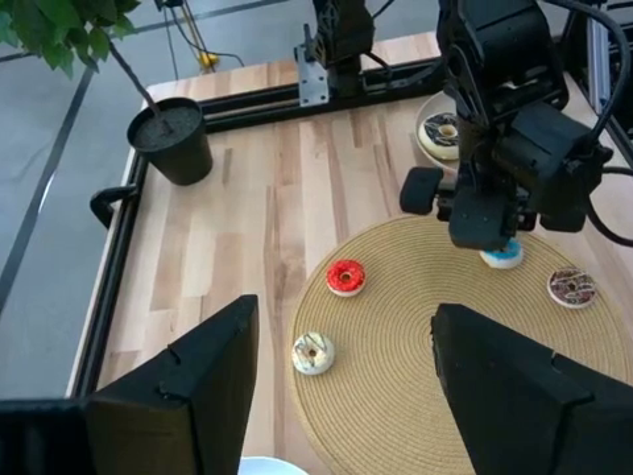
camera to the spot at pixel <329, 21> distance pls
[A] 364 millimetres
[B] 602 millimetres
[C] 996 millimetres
B
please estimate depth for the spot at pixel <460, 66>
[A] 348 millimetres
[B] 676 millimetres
A
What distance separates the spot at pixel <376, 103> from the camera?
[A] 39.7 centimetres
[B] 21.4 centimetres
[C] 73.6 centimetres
C
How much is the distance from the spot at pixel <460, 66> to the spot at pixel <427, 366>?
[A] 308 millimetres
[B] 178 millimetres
A
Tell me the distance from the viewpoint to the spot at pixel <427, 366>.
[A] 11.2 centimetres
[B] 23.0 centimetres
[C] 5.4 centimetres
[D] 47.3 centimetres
D
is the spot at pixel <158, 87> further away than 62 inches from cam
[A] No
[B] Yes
A
